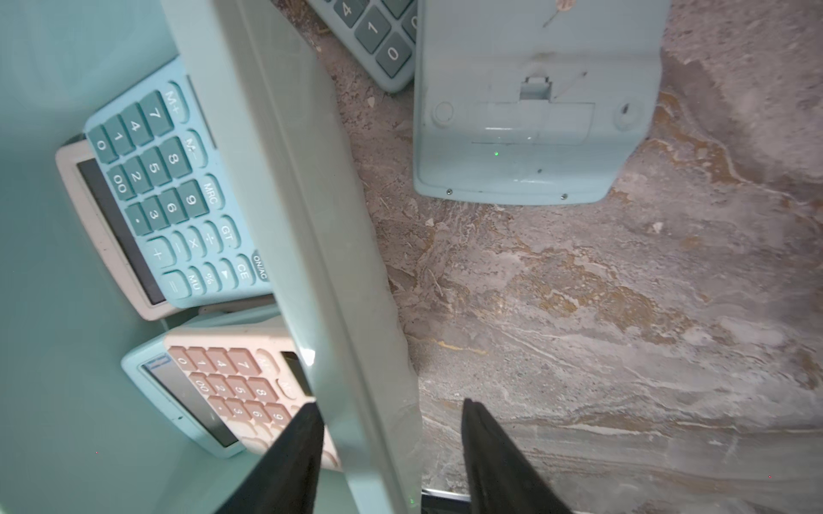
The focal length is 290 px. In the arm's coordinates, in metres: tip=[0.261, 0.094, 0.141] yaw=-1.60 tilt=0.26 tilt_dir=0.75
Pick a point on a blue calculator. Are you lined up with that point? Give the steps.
Blue calculator: pixel (174, 196)
Where the gripper would land: (428, 274)
Gap right in the image ≈ -0.145 m
Gap up in the image ≈ 0.058 m
Image right, in the arm's axes = (cos(yaw), sin(yaw)) = (cos(-1.60), sin(-1.60)) = (-0.029, -1.000)
Image up, in the arm's axes = (-sin(yaw), cos(yaw)) = (1.000, -0.029)
Move = gap right × image right + gap up × image up = -0.145 × (-0.029, -1.000) + 0.058 × (1.000, -0.029) = (0.062, 0.143) m
New position = tip + move = (0.261, 0.094) + (0.062, 0.143) = (0.323, 0.237) m
Distance to move = √(0.062² + 0.143²) = 0.156 m
Lined up (within 0.02 m)? 0.156 ≥ 0.02, so no
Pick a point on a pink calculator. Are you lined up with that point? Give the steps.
Pink calculator: pixel (232, 382)
Where the gripper would land: (428, 274)
Gap right in the image ≈ -0.109 m
Gap up in the image ≈ -0.042 m
Image right, in the arm's axes = (cos(yaw), sin(yaw)) = (cos(-1.60), sin(-1.60)) = (-0.029, -1.000)
Image up, in the arm's axes = (-sin(yaw), cos(yaw)) = (1.000, -0.029)
Move = gap right × image right + gap up × image up = -0.109 × (-0.029, -1.000) + (-0.042) × (1.000, -0.029) = (-0.039, 0.110) m
New position = tip + move = (0.261, 0.094) + (-0.039, 0.110) = (0.222, 0.204) m
Distance to move = √((-0.039)² + 0.110²) = 0.117 m
Lined up (within 0.02 m)? 0.117 ≥ 0.02, so no
